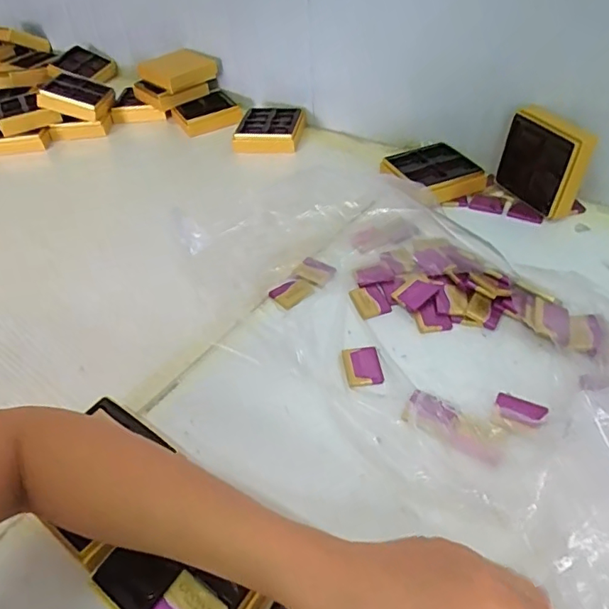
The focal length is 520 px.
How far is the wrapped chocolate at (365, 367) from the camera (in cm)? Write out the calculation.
Endpoints: (359, 348), (365, 386)
Real size ≈ 3.6 cm
Apparent size = √((365 - 359)² + (386 - 348)²) = 38 px
Depth = focal length · real size / apparent size = 520 · 3.6 / 38 = 49.3 cm
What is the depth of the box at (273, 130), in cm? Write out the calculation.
Endpoints: (235, 130), (303, 130)
Real size ≈ 10.8 cm
Apparent size = 303 - 235 = 68 px
Depth = focal length · real size / apparent size = 520 · 10.8 / 68 = 82.6 cm
